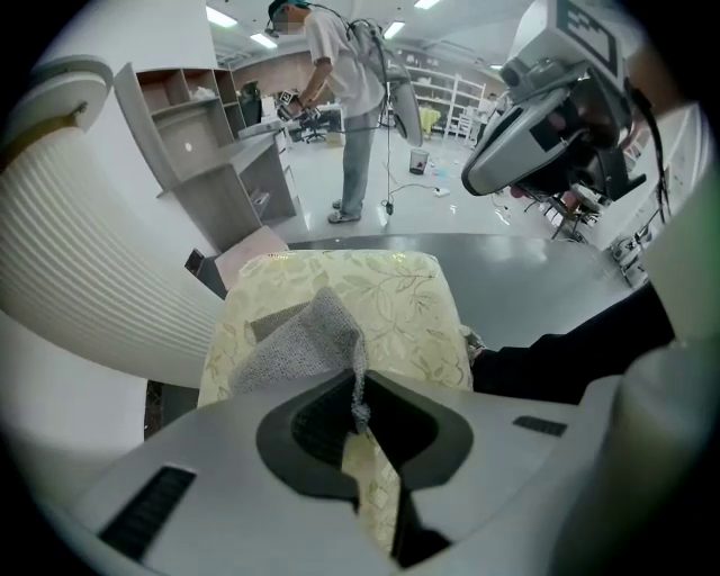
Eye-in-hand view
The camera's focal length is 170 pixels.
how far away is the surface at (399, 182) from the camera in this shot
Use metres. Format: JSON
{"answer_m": 1.767}
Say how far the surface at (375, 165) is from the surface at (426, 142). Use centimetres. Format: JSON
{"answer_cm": 225.3}
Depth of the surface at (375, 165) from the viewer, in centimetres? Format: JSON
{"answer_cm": 207.0}
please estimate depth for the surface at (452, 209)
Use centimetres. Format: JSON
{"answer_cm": 148.0}
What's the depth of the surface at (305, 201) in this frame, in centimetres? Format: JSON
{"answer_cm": 157.6}
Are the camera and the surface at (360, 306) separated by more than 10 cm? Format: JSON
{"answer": true}
